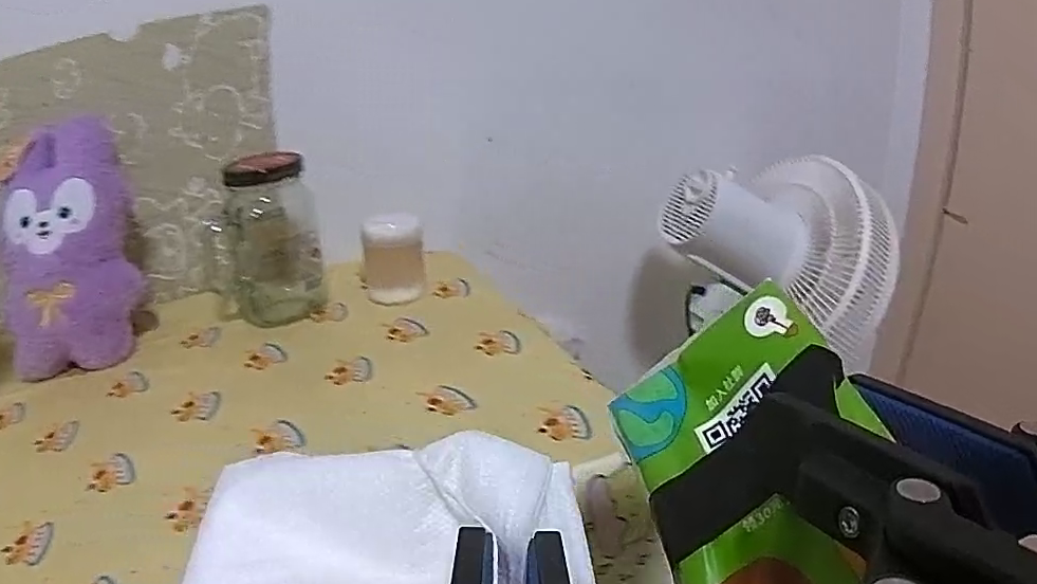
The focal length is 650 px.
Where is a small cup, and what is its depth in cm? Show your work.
Location: (393, 259)
Edges: (389, 214), (396, 303)
Size in the image = sqrt((396 - 389)^2 + (303 - 214)^2) = 89 px
Actual size: about 8.0 cm
Depth = focal length * actual size / size in the image = 650 * 8.0 / 89 = 58.4 cm
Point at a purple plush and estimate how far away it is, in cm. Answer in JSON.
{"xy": [66, 265], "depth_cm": 44.2}
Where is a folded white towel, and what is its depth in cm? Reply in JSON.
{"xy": [325, 571], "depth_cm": 12.6}
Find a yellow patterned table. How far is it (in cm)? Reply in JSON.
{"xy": [92, 487], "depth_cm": 35.6}
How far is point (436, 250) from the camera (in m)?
0.706
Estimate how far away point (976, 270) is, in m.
0.884
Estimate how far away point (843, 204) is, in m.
0.637
